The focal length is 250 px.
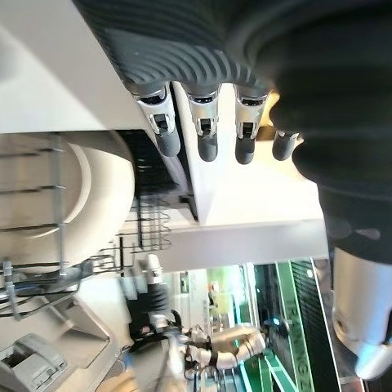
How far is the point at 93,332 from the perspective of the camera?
0.639 meters

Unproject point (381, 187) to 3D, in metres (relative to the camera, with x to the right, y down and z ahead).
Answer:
(0.039, -0.002, 0.050)

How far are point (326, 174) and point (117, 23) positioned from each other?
0.209ft

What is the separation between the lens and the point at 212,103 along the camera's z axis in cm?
12.6

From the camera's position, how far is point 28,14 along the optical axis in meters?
0.121

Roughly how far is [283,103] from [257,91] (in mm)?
59

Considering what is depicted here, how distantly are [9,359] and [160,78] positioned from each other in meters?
0.509

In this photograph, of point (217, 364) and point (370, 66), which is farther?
point (217, 364)

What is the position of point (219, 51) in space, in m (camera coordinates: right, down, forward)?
(0.007, -0.040, 0.074)

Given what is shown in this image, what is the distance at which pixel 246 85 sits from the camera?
0.315ft

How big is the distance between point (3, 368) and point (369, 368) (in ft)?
1.603

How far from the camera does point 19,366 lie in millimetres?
395

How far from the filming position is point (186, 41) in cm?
7.2

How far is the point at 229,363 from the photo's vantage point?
1074 millimetres

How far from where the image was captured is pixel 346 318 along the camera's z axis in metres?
0.070

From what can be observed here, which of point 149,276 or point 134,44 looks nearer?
point 134,44

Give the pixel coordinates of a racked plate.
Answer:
[95, 205]

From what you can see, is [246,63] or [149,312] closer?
[246,63]
